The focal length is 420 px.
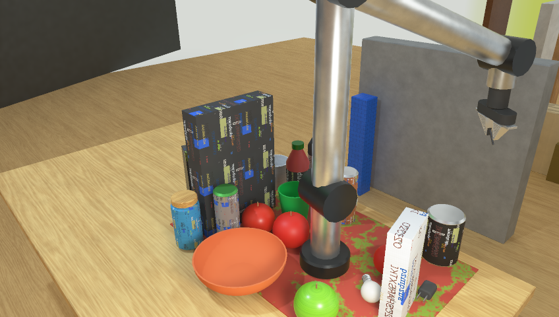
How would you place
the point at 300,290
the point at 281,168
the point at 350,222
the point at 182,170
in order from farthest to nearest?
1. the point at 182,170
2. the point at 281,168
3. the point at 350,222
4. the point at 300,290

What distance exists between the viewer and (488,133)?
3.381 feet

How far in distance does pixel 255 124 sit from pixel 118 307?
1.511 ft

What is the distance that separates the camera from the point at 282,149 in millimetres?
2925

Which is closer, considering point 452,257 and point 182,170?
point 452,257

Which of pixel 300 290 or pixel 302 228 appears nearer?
pixel 300 290

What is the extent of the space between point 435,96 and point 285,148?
1.221m

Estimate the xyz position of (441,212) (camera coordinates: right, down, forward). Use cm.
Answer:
(32.6, 10.9, 84.7)

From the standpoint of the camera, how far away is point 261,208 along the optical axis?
0.950 meters

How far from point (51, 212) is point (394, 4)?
953mm

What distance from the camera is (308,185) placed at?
79.8 cm

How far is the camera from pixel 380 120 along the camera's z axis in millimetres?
2232

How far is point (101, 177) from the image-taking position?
1.256m

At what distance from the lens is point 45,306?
1635 millimetres

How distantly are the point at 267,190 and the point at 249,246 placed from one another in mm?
178

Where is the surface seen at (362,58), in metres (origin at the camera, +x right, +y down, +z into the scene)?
(0.434, -0.520, 2.197)

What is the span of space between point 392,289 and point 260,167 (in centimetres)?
43.0

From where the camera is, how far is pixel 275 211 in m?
1.068

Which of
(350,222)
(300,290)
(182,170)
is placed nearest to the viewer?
(300,290)

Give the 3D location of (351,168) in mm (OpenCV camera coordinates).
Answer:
(168, 22, 981)

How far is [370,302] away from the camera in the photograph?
0.768 metres

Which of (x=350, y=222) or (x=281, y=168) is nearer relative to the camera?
(x=350, y=222)

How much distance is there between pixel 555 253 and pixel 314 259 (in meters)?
1.559
